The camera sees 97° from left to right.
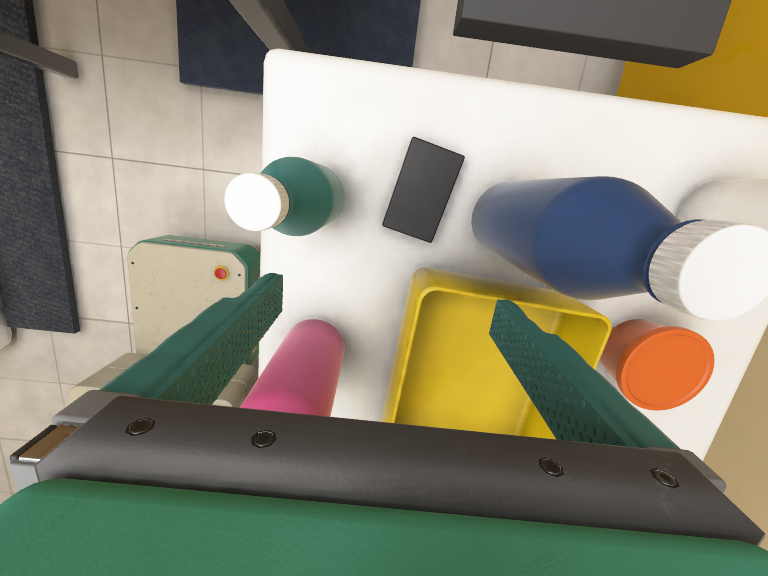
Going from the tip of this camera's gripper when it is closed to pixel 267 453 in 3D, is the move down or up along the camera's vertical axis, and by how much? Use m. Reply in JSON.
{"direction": "down", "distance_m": 0.021}

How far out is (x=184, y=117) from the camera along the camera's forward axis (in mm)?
1105

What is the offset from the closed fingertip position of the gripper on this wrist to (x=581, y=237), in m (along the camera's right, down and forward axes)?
(0.101, -0.037, -0.029)

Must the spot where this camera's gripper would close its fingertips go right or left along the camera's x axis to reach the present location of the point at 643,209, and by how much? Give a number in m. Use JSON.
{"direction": "right", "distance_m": 0.123}

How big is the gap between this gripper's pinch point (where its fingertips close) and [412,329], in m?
0.105

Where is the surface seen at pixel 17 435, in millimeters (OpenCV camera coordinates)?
(-1565, 630, 1450)

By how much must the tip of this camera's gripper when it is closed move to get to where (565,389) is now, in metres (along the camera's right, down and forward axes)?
(0.065, 0.028, -0.081)

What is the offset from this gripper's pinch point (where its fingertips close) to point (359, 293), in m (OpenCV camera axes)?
(-0.030, -0.004, 0.172)

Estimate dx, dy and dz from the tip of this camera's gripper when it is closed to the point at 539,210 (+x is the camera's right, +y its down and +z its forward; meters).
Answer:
(0.093, -0.058, 0.002)

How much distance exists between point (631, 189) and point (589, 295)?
0.061 meters

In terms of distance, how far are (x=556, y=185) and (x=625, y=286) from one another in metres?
0.082

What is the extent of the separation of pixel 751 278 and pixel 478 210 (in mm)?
220

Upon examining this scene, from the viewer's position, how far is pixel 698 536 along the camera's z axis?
0.200ft

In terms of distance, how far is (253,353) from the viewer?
1.181 metres

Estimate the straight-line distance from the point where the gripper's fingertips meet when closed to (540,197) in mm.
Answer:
121

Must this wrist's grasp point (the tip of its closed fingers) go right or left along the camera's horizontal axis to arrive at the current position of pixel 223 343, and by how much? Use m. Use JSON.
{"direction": "left", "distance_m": 0.063}

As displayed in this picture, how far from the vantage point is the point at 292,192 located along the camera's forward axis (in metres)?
0.212

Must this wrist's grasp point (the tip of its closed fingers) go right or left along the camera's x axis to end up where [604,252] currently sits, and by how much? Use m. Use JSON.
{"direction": "right", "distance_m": 0.106}

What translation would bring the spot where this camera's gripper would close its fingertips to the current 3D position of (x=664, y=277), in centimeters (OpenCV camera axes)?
(10.9, -1.5, -7.2)

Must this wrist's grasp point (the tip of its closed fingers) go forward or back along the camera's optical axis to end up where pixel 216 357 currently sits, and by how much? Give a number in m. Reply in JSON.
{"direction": "back", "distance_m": 0.084}
